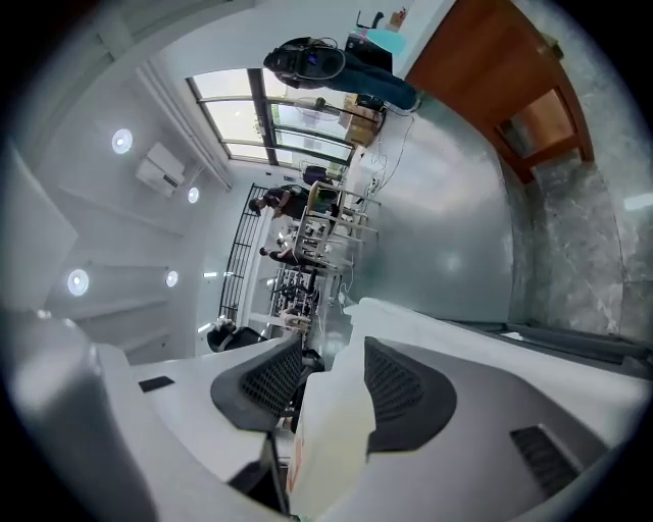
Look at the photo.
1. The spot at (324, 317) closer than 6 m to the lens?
Yes
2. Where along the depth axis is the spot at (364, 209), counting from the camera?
1.94 m
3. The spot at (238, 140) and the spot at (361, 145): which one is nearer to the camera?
The spot at (361, 145)
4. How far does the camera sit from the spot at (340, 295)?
2.19 m
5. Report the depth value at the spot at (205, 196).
4.90 m
